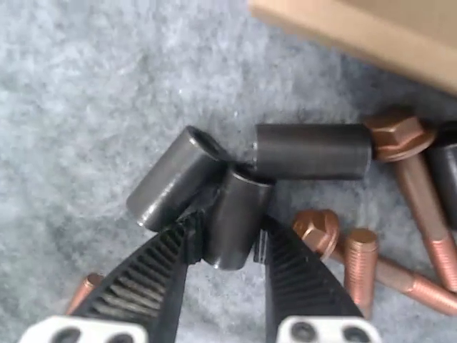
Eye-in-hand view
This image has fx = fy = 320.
(1) In a mirrored copy of the camera image, which side of the dark grey metal sleeve at (305, 151) would the copper bolt at (400, 137) appear on: left or right?
Solution: left
(2) Which direction, left or right as seen by the camera, moves the dark grey metal sleeve at (305, 151) horizontally farther from the copper bolt at (400, 137)?
Solution: left
